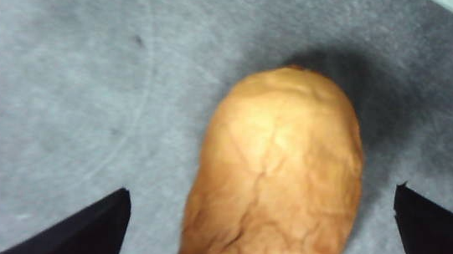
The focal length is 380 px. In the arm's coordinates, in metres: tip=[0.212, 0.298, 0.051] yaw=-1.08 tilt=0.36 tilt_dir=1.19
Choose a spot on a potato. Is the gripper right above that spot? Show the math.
Potato: at (273, 201)
Where the gripper would land: (265, 199)
Gap right in the picture ~ 0.006 m
Gap up in the picture ~ 0.006 m
Picture right, in the arm's axes = (cos(yaw), sin(yaw)) = (cos(-1.08), sin(-1.08)) = (0.471, -0.882)
Picture up, in the arm's axes = (-sin(yaw), cos(yaw)) = (0.882, 0.471)
Move = gap right * picture right + gap up * picture up = 0.006 * (0.471, -0.882) + 0.006 * (0.882, 0.471) = (0.008, -0.002) m
New position = tip + move = (0.212, 0.298) + (0.008, -0.002) = (0.220, 0.296) m
Length of the move = sqrt(0.008**2 + (-0.002)**2) = 0.008 m
Lined up (within 0.02 m)? 0.008 < 0.02, so yes
